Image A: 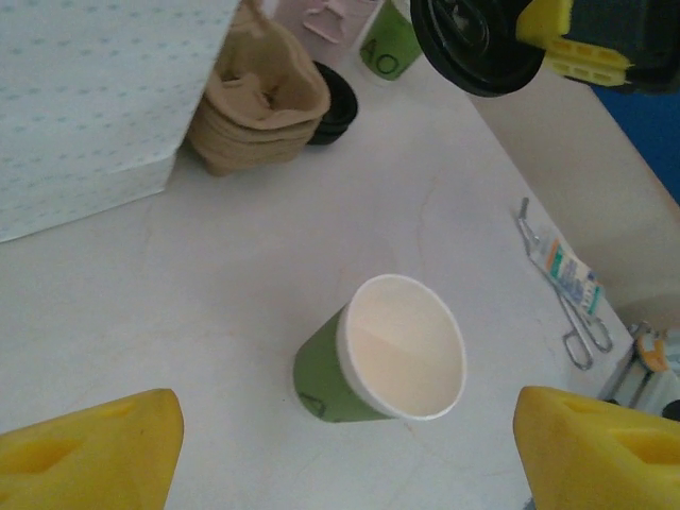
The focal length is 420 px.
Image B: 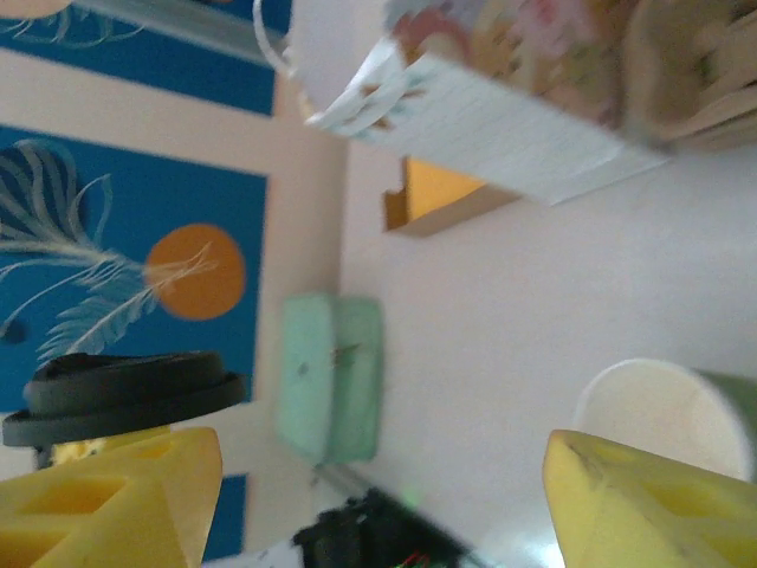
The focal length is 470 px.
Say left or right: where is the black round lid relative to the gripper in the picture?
Left.
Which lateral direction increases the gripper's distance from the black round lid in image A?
Left.
